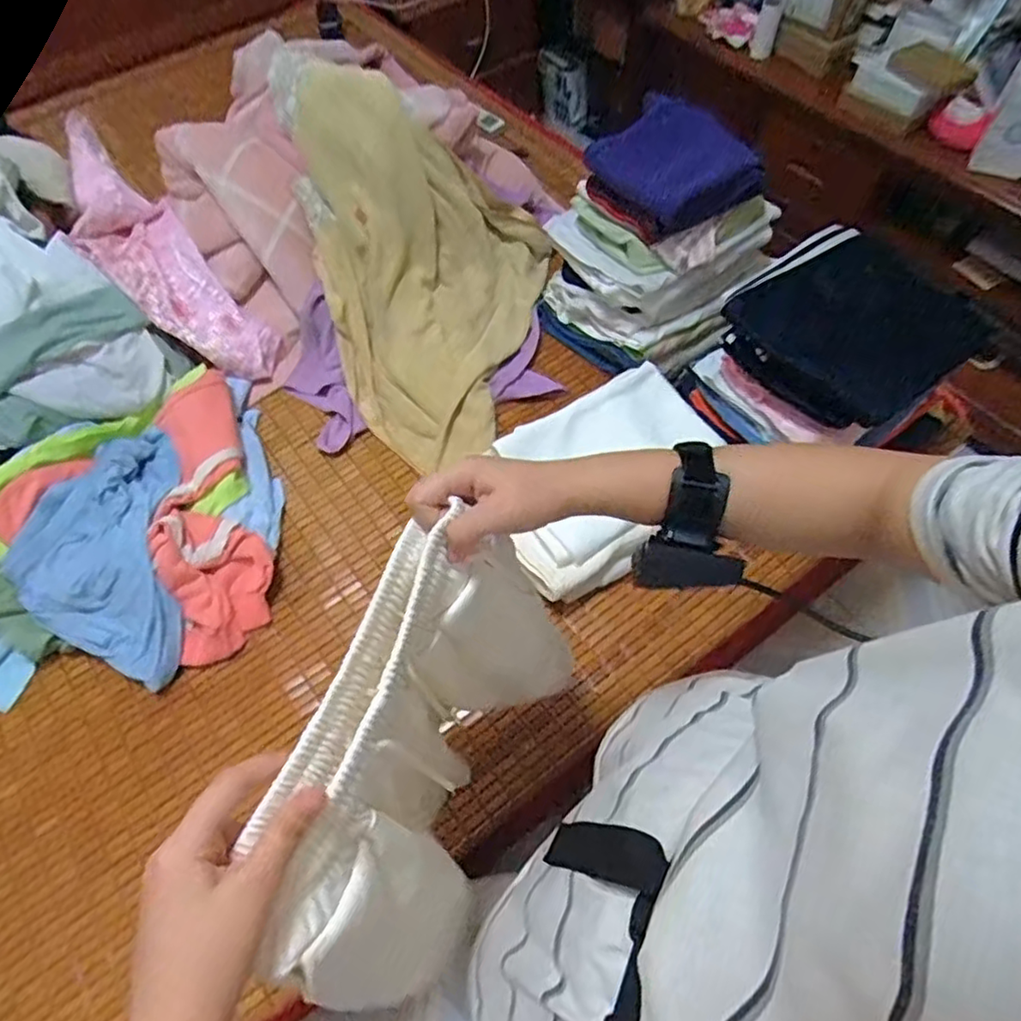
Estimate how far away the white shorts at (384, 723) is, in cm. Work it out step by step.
Opposite edges: (508, 537), (267, 983)
Real span: about 35.4 cm
Span in pixels = sqrt((508 - 267)^2 + (983 - 537)^2) = 507 px
Focal length: about 660 px
Distance from the camera = focal length * real span / span in pixels = 660 * 35.4 / 507 = 46.1 cm
